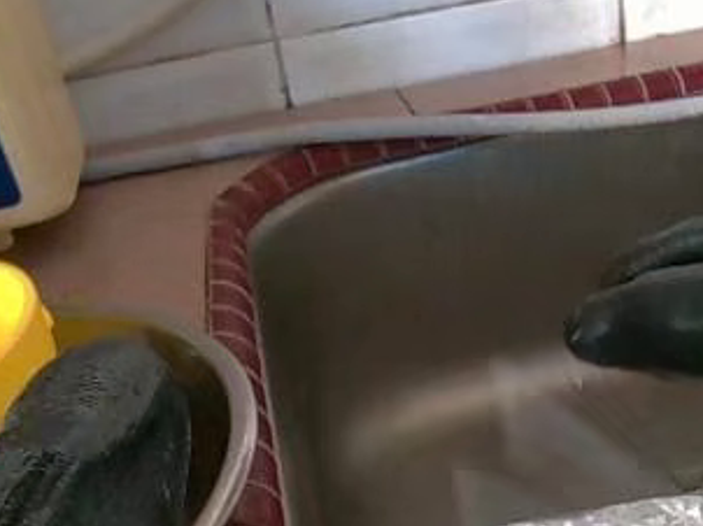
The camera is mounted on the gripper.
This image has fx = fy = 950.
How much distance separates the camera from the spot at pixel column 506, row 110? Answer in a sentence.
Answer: The spot at pixel column 506, row 110 sits 45.9 centimetres from the camera.
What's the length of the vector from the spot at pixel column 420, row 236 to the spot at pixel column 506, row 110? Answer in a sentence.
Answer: Going straight from the spot at pixel column 420, row 236 to the spot at pixel column 506, row 110 covers 7.5 centimetres.
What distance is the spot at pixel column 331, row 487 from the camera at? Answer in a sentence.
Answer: Relative to the camera, the spot at pixel column 331, row 487 sits at a depth of 42.0 centimetres.
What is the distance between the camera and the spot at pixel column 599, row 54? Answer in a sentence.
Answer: The camera sees the spot at pixel column 599, row 54 at a depth of 51.7 centimetres.
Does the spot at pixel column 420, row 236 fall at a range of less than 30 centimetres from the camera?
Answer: No
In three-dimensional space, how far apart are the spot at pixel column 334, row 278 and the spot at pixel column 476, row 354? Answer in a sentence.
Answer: Going straight from the spot at pixel column 334, row 278 to the spot at pixel column 476, row 354 covers 9.5 centimetres.
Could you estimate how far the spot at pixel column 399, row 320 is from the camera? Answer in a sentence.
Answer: The range from the camera to the spot at pixel column 399, row 320 is 46.0 centimetres.
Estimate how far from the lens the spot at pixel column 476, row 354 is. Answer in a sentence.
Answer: The photo places the spot at pixel column 476, row 354 at a depth of 47.9 centimetres.
